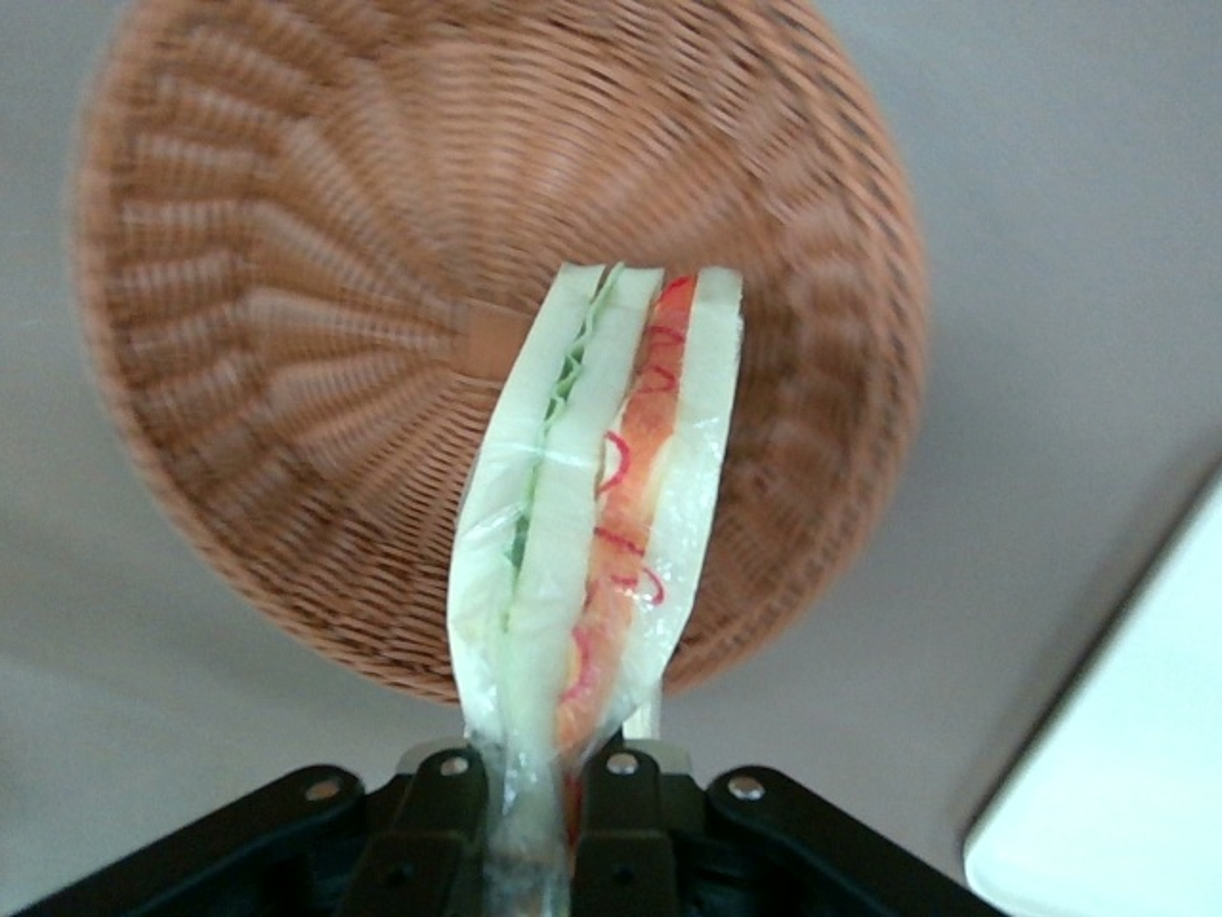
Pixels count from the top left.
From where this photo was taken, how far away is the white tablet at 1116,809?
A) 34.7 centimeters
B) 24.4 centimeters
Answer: A
